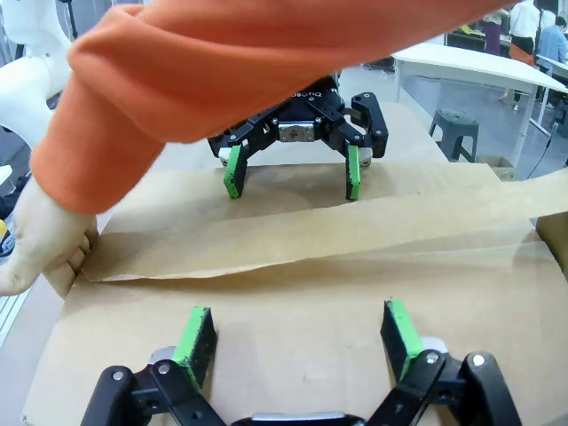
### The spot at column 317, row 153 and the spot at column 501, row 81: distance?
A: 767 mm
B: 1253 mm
B: 1253 mm

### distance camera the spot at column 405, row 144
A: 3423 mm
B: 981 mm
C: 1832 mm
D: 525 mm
D: 525 mm

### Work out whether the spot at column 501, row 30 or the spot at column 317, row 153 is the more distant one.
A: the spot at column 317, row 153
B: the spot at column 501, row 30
B: the spot at column 501, row 30

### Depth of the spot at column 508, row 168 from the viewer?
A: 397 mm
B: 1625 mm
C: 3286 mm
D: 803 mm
B: 1625 mm

